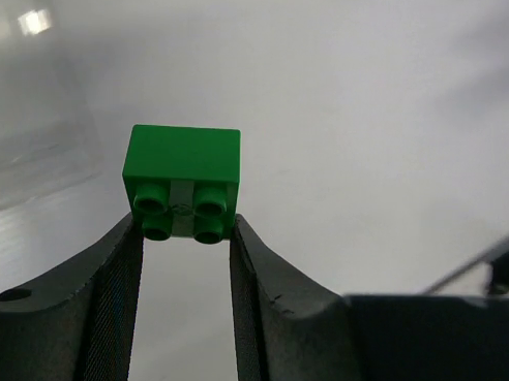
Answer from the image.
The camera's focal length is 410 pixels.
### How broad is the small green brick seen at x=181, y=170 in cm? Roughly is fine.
Measured across, the small green brick seen at x=181, y=170 comes to 3 cm.

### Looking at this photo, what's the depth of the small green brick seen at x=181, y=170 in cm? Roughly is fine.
The small green brick seen at x=181, y=170 appears at a camera distance of 11 cm.

